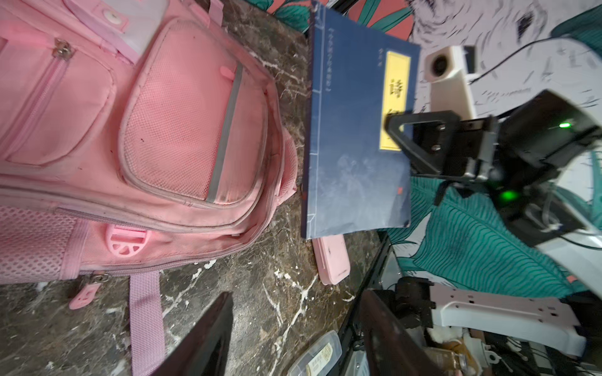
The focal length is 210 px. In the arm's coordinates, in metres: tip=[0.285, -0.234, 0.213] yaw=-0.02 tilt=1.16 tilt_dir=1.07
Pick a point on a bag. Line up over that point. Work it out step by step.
Bag: at (149, 152)
Where the gripper would land: (151, 303)
Gap right in the picture ≈ -0.050 m
Gap up in the picture ≈ 0.120 m
Picture right, in the arm's axes = (cos(yaw), sin(yaw)) = (cos(-0.02), sin(-0.02)) = (1.000, -0.020)
Picture up, in the arm's axes = (-sin(yaw), cos(yaw)) = (0.020, 1.000)
Move = gap right * picture right + gap up * picture up = -0.050 * (1.000, -0.020) + 0.120 * (0.020, 1.000) = (-0.048, 0.121) m
Target = tip + move = (0.285, -0.234) + (-0.048, 0.121) = (0.237, -0.113) m
Length of the move = sqrt((-0.048)^2 + 0.121^2) = 0.130 m
Lined up already (within 0.02 m)? 0.130 >= 0.02, so no
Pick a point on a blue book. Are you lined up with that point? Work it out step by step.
Blue book: at (364, 64)
Where the gripper would land: (151, 303)
Gap right in the picture ≈ 0.065 m
Gap up in the picture ≈ 0.188 m
Picture right, in the arm's axes = (cos(yaw), sin(yaw)) = (cos(-0.02), sin(-0.02)) = (1.000, -0.020)
Picture up, in the arm's axes = (-sin(yaw), cos(yaw)) = (0.020, 1.000)
Move = gap right * picture right + gap up * picture up = 0.065 * (1.000, -0.020) + 0.188 * (0.020, 1.000) = (0.069, 0.187) m
Target = tip + move = (0.285, -0.234) + (0.069, 0.187) = (0.354, -0.047) m
Length of the move = sqrt(0.069^2 + 0.187^2) = 0.199 m
Lined up (within 0.02 m)? 0.199 >= 0.02, so no
